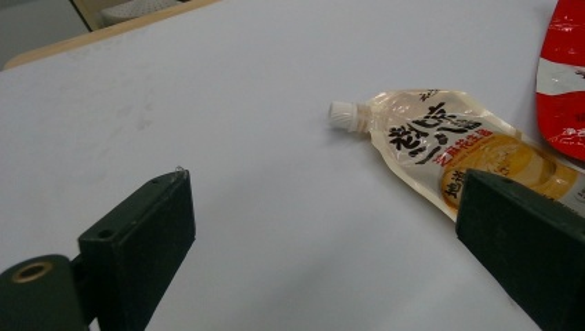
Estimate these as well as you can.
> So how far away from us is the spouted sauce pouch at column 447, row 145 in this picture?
18.3 centimeters
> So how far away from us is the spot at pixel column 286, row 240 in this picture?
16.7 centimeters
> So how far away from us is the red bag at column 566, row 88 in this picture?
20.9 centimeters
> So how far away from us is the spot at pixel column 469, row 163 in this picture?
16.9 centimeters
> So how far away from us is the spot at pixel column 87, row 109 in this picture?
26.0 centimeters
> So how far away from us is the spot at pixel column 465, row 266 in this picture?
14.9 centimeters
